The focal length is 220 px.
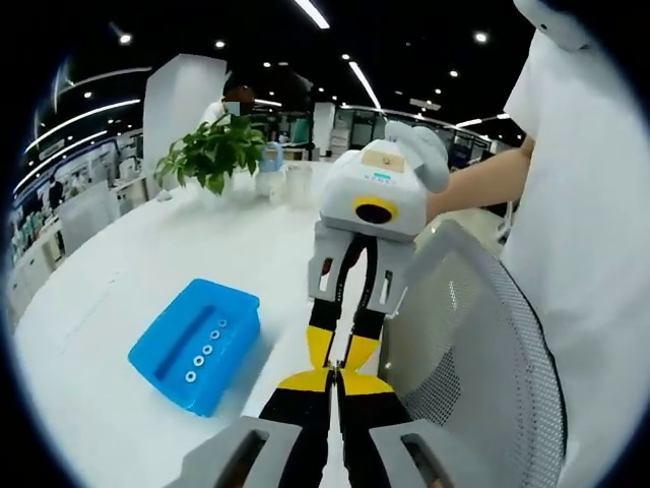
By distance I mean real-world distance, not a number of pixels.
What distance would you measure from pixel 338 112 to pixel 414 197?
5.592 meters

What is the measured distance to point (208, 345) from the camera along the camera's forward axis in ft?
0.798

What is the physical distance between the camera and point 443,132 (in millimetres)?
3994

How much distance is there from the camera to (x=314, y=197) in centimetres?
77.3

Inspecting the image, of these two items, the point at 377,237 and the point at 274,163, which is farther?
the point at 274,163

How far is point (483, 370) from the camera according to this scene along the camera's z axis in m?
0.165

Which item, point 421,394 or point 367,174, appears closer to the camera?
point 367,174

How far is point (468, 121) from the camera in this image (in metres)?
3.518

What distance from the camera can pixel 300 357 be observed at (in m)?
0.255

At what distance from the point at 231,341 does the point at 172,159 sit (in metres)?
0.647

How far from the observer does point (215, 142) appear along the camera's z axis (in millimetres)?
483

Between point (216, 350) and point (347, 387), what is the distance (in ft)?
0.768

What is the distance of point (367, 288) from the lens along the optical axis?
0.170 m

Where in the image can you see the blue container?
(239, 316)

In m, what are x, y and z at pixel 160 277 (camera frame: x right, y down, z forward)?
(-0.371, 0.026, 0.340)

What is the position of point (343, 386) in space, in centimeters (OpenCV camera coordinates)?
(0.3, 5.7, 8.9)

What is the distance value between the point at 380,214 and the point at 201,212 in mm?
712

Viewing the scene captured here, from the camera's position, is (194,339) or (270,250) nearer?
(194,339)
